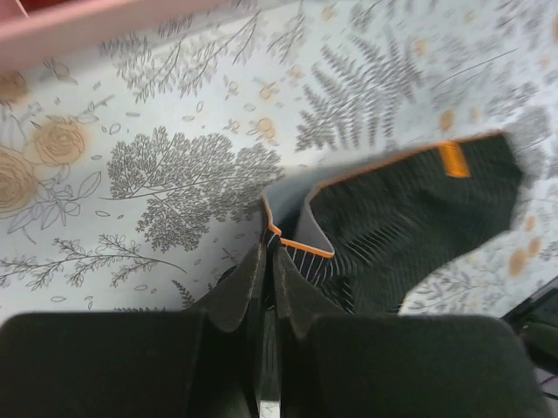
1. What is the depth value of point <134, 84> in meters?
The distance from the camera to point <134, 84> is 0.224 metres.
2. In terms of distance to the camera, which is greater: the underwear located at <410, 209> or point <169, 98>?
Between the underwear located at <410, 209> and point <169, 98>, the more distant from the lens is the underwear located at <410, 209>.
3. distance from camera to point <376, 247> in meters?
Point <376, 247> is at a depth of 0.302 metres.
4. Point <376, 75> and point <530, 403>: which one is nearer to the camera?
For point <376, 75> versus point <530, 403>, closer to the camera is point <530, 403>.
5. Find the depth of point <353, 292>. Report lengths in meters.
Point <353, 292> lies at roughly 0.309 metres from the camera.
